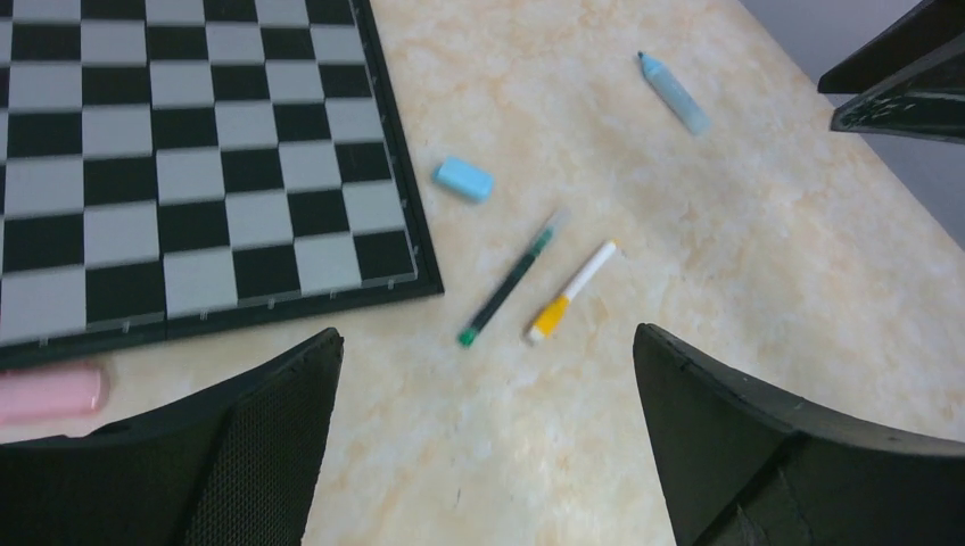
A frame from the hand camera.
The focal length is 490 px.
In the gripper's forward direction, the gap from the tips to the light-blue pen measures 0.37 m.
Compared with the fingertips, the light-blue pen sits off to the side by 0.17 m right.
